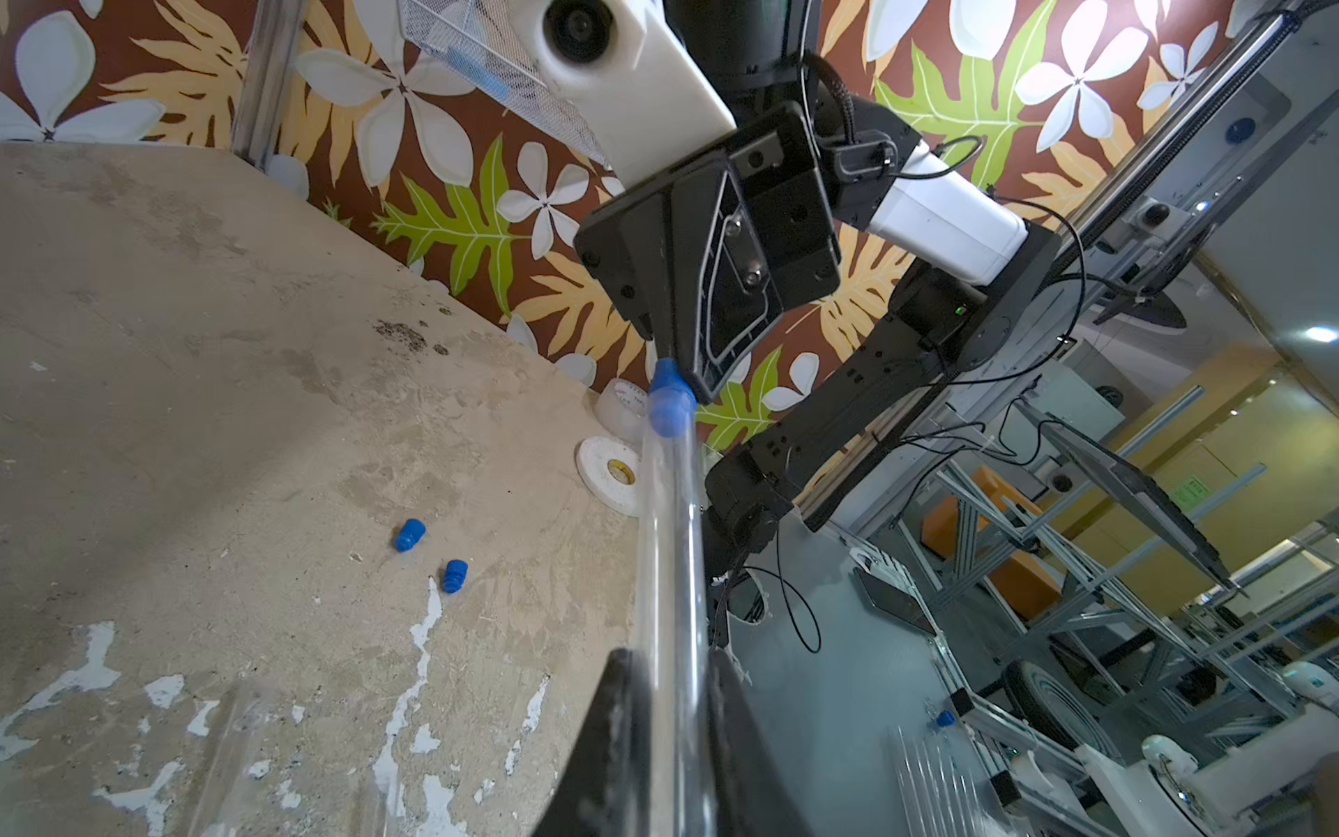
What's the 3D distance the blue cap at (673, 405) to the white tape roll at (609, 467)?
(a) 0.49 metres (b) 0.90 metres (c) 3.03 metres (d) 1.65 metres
(a)
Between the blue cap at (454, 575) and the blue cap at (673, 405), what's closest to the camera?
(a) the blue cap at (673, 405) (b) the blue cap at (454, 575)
(a)
